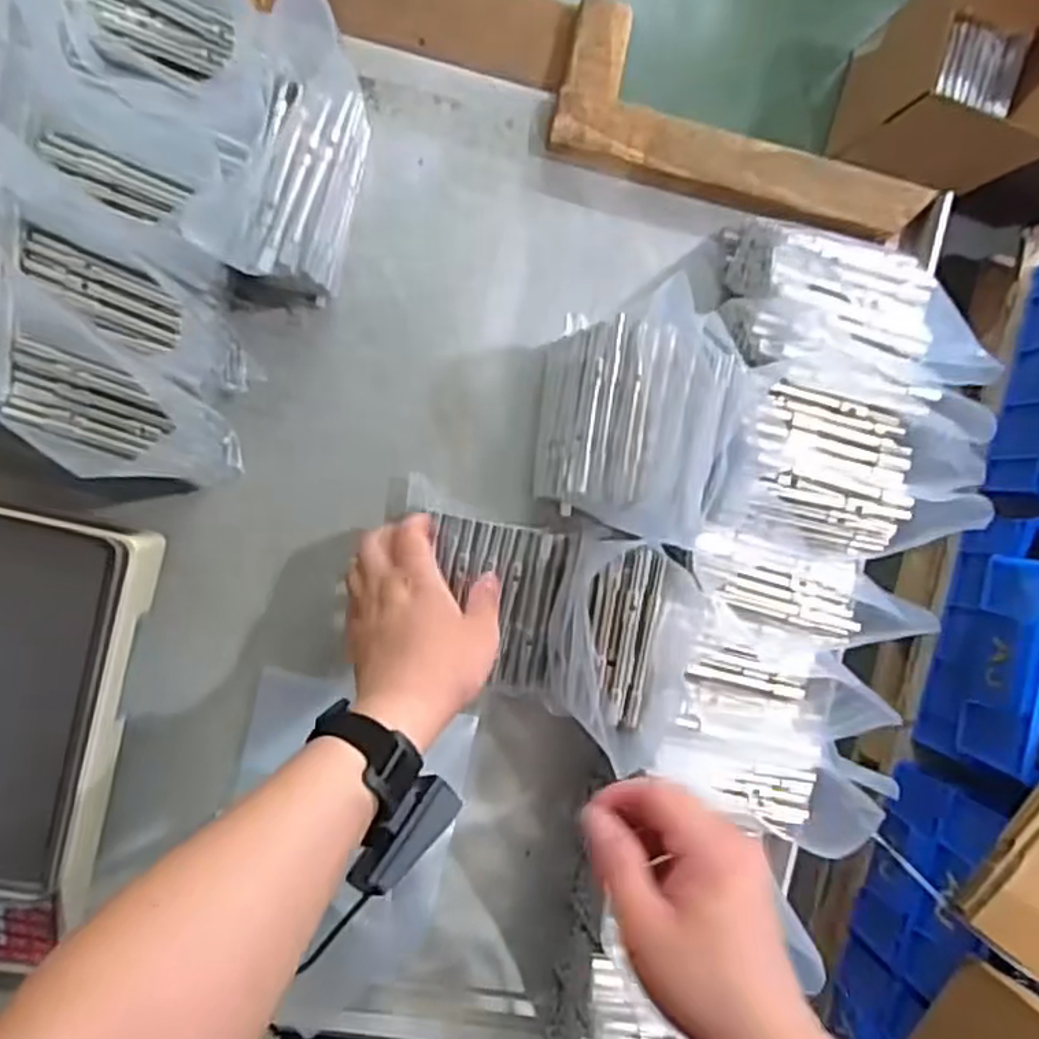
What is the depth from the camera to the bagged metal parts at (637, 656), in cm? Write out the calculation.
Opposite edges: (674, 559), (615, 776)
True span parallel to the image plane ≈ 15.0 cm
Span in the image = √((674 - 615)² + (776 - 559)²) = 225 px
Focal length ≈ 850 px
Depth = focal length × true span / span in the image = 850 × 15.0 / 225 = 56.7 cm
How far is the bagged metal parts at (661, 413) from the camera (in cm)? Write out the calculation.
Opposite edges: (676, 274), (676, 548)
True span parallel to the image plane ≈ 18.2 cm
Span in the image = 548 - 274 = 274 px
Depth = focal length × true span / span in the image = 850 × 18.2 / 274 = 56.5 cm
